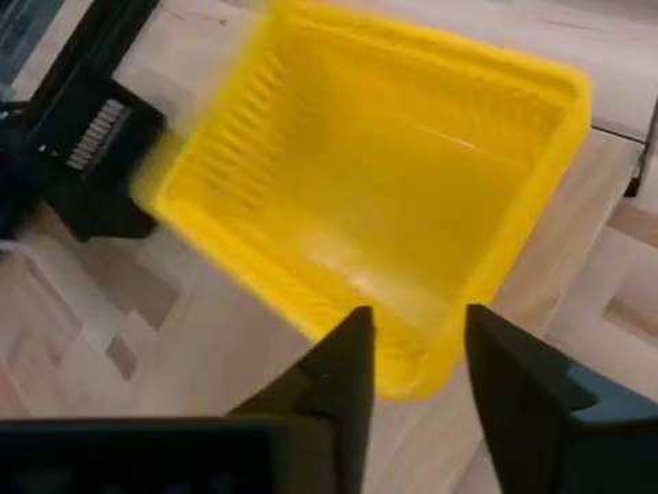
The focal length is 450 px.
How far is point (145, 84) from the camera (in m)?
0.43
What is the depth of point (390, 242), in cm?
22.1
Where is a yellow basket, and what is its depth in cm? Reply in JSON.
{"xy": [374, 192], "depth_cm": 22.9}
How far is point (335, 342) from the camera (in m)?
0.08
